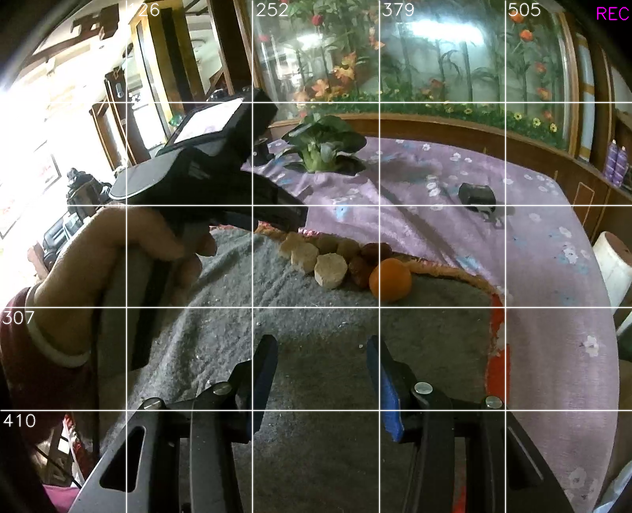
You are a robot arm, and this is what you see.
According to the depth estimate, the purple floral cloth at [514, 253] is 21 cm from the camera.
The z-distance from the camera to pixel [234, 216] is 14 cm.
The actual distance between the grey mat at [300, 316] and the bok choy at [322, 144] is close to 31 cm.
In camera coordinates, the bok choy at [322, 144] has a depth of 37 cm.
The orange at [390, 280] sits 18 cm from the camera.
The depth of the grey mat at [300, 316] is 20 cm.
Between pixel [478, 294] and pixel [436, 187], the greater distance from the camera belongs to pixel [436, 187].
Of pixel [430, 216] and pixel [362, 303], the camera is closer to pixel [362, 303].
